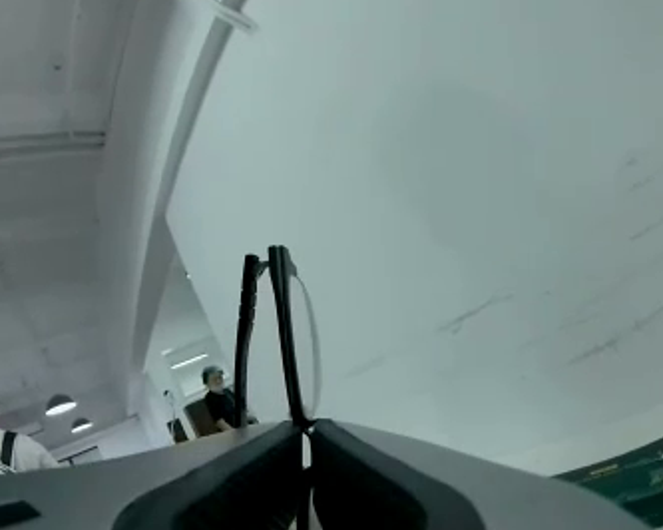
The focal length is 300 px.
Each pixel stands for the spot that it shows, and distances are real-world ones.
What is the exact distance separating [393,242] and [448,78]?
324 millimetres

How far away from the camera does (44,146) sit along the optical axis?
1.72 meters

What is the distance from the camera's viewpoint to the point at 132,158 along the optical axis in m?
1.67

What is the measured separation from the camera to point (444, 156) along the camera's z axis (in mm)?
507

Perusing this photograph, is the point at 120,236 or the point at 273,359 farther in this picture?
the point at 120,236

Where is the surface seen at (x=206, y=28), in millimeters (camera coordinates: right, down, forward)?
(-407, -801, 815)

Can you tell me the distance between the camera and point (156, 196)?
4.353ft

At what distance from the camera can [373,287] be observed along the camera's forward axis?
664mm

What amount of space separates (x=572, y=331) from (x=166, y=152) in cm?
145.2

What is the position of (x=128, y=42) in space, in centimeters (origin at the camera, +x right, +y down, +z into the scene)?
(-128.4, -146.3, 145.0)

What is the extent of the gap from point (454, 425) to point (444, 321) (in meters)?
0.24

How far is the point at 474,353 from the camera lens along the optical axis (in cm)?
53.4

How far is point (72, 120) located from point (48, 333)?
149.61 inches

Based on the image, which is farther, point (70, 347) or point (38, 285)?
point (70, 347)

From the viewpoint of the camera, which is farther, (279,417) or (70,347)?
(70,347)

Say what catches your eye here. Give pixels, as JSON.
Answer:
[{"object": "thin black wire-rimmed glasses", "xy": [247, 335]}]

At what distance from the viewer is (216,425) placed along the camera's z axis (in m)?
2.10

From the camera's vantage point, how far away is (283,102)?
2.418ft
